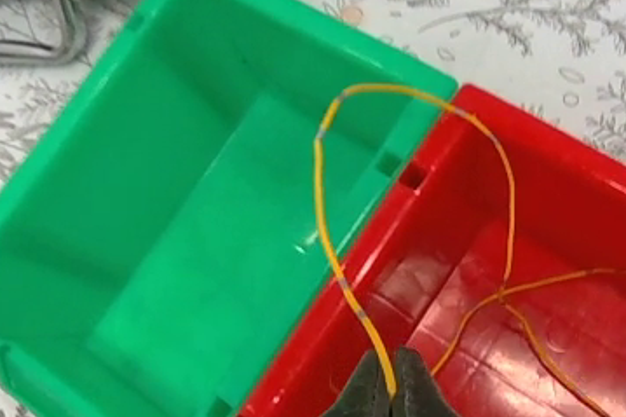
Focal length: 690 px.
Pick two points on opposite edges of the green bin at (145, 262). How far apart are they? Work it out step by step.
True size ≈ 17.8 cm
Edge pixels: (40, 415), (313, 11)
Size in pixels = √((313 - 40)² + (415 - 11)²) = 488 px
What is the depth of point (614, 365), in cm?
25.2
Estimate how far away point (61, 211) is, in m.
0.251
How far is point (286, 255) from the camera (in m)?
0.292
